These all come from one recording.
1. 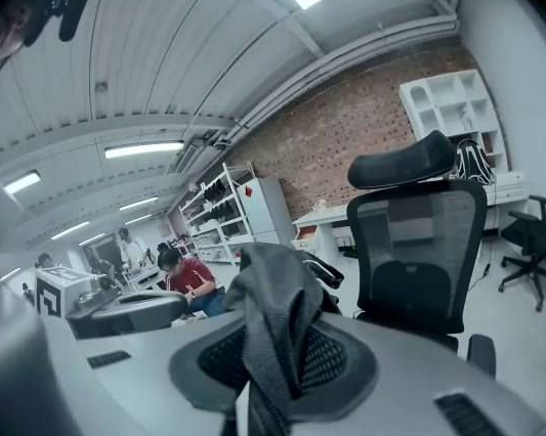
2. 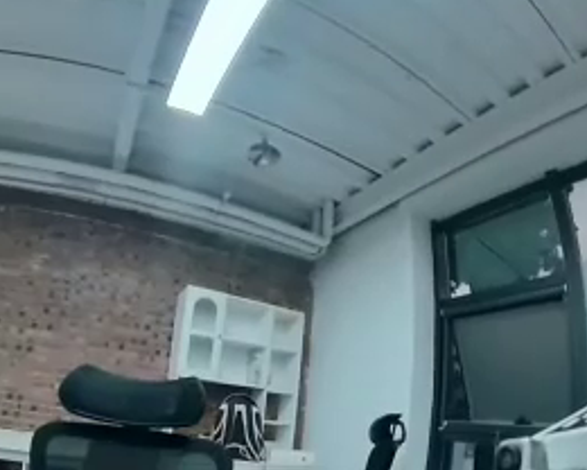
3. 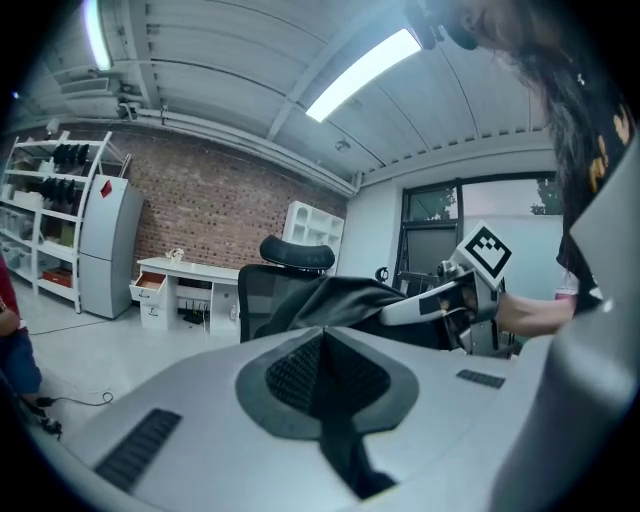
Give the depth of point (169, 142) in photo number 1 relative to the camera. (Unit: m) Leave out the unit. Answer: 1.98
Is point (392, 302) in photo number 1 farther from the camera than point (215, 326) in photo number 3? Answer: no
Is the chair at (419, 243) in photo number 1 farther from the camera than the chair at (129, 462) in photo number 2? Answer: no
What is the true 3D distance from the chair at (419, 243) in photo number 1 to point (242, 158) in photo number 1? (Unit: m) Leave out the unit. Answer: 3.16
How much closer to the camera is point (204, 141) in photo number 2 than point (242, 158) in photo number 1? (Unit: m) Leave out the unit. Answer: 0.63
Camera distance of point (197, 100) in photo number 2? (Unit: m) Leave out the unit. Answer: 1.70
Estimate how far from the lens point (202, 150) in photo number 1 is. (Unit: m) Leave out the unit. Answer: 2.90
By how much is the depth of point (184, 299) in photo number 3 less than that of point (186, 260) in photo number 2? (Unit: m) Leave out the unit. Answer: 1.10
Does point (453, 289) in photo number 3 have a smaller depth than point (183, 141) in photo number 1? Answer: yes
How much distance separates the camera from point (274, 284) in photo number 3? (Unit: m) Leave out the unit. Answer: 0.73
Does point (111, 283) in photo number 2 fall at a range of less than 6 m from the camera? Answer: yes
